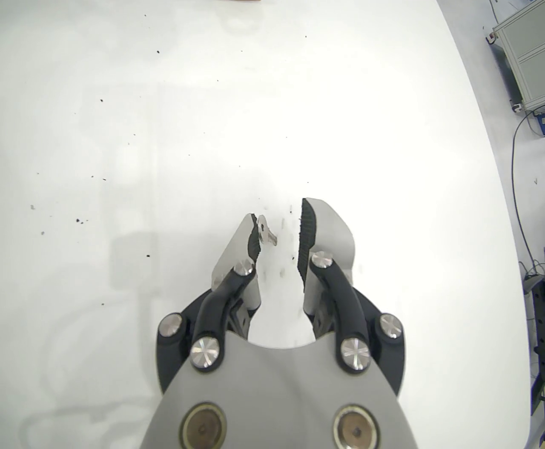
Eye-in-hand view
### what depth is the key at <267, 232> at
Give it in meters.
The key at <267, 232> sits about 0.157 meters away.

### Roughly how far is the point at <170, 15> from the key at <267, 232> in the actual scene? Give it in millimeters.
Approximately 203 millimeters.

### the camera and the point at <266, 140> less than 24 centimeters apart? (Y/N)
Y

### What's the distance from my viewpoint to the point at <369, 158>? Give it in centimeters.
Roughly 19.6 centimeters.

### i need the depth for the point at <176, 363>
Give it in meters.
Somewhere near 0.061 meters.

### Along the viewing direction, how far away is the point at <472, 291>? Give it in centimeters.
Its depth is about 22.0 centimeters.

